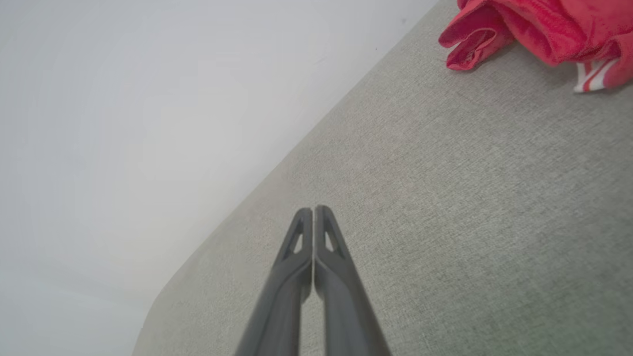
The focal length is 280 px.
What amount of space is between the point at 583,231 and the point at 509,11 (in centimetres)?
13.9

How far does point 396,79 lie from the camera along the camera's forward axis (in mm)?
310

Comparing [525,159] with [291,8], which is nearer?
[525,159]

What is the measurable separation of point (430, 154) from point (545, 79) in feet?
0.27

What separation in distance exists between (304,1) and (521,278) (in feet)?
1.72

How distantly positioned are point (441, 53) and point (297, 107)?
1.089ft

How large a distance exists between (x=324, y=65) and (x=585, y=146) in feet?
1.54

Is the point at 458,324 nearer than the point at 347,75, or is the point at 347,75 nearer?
the point at 458,324

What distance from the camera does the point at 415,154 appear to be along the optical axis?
22.5 centimetres

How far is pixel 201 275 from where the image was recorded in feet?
1.55

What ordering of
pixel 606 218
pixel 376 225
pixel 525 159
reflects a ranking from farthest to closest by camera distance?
pixel 376 225
pixel 525 159
pixel 606 218

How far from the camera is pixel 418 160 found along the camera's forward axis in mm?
219

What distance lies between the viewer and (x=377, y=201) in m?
0.23

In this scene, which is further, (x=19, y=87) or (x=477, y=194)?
(x=19, y=87)

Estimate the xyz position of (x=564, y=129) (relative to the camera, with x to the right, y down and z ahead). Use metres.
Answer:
(0.135, -0.027, 0.152)

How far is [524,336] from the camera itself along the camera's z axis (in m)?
0.13

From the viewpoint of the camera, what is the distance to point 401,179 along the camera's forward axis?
222 millimetres

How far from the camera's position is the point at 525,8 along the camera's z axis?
15.9 centimetres

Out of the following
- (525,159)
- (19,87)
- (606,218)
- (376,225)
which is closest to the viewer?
(606,218)

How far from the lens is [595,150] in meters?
0.14

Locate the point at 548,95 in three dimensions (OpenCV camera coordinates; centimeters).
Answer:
(14.0, -4.9, 16.8)

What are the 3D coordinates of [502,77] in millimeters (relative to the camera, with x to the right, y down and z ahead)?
(133, -72, 200)

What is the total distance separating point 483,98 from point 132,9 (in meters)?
0.51
